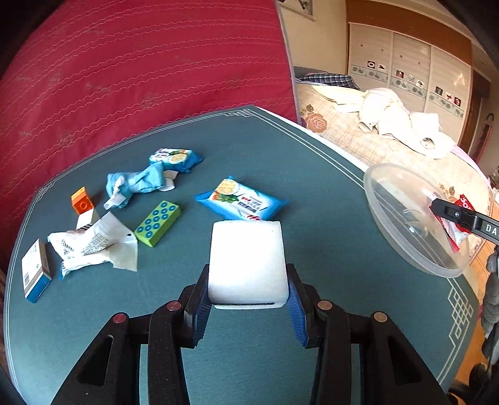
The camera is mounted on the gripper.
Which object, the white foam block seen at [248, 263] or the green studded brick seen at [157, 223], has more distance to the camera?
Answer:
green studded brick
How wide is the white foam block seen at [248, 263] from the gripper's point of view in meters? Number only.
Answer:
0.043
Tell me the distance from the viewpoint to the teal table mat seen at [312, 187]. (in meters) Number only.
Answer:
0.272
